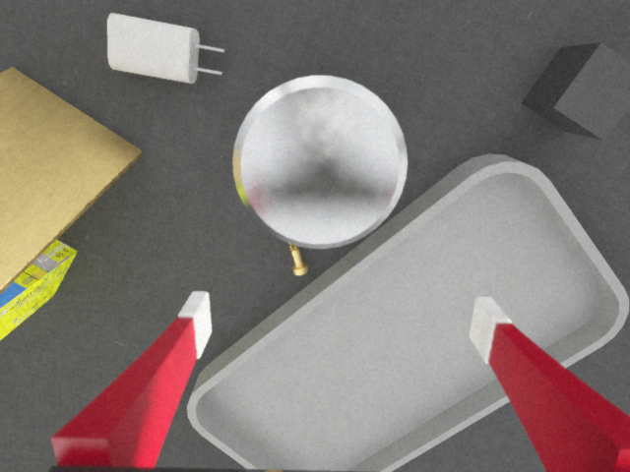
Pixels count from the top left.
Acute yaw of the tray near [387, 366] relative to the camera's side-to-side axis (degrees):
42
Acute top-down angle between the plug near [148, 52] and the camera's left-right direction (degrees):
10
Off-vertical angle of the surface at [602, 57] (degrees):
90
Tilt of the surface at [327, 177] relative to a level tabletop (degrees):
0
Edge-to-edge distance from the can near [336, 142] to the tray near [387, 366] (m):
0.04
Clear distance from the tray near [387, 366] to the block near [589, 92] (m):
0.03
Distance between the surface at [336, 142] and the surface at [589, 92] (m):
0.16
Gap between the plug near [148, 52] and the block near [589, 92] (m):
0.19
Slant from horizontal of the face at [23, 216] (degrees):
61
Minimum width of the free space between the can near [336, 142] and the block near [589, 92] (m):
0.10
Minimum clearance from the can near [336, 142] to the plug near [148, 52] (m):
0.03
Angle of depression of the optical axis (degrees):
68
